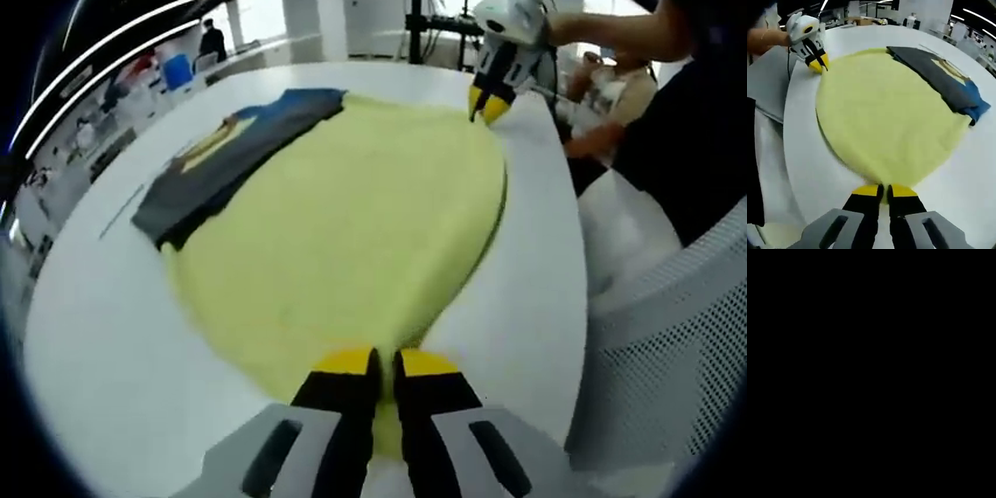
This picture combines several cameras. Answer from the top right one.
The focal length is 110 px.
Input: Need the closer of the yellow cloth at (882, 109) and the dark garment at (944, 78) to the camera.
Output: yellow cloth
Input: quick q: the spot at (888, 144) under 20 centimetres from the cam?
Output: yes
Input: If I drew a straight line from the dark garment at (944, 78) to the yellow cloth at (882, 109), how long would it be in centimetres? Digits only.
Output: 20.2
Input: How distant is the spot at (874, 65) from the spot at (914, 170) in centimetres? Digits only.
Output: 24.5
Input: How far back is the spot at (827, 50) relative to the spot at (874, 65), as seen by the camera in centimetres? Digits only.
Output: 11.4
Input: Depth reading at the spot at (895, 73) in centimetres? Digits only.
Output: 22.5
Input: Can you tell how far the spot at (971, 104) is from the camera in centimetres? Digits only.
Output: 16.5
